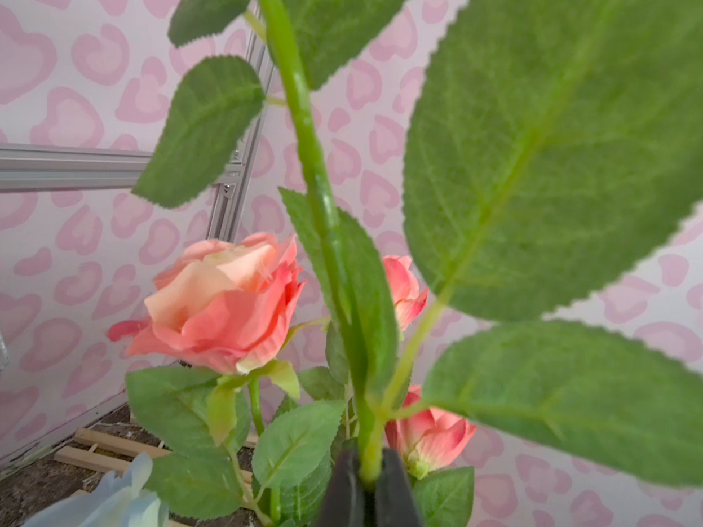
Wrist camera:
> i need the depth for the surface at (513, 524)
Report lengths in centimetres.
58.7
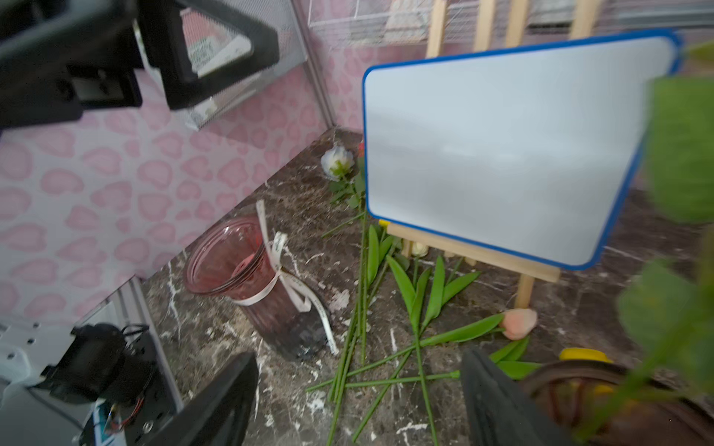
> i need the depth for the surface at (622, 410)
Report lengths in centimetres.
12.1
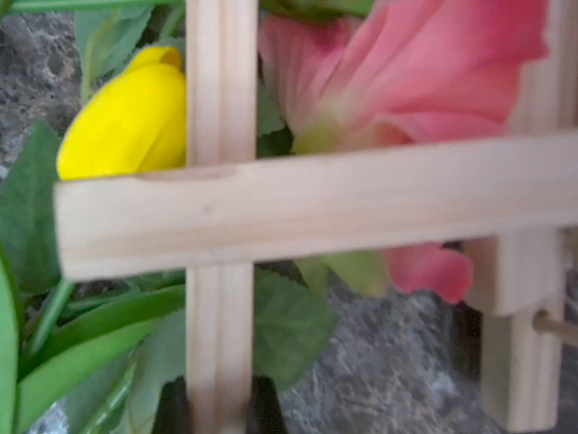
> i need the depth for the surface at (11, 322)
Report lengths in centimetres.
8.8
